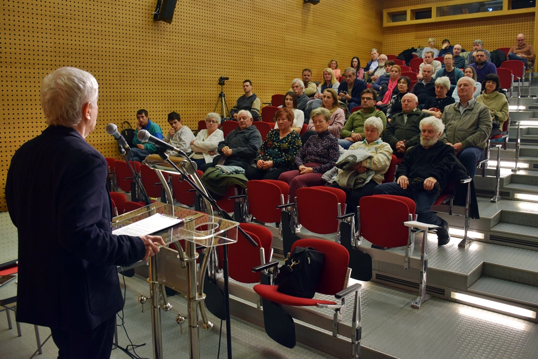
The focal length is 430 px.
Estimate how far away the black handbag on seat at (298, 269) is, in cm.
223.6
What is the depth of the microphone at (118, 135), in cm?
182.8
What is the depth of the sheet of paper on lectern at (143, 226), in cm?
158.9
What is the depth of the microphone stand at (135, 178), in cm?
228.5
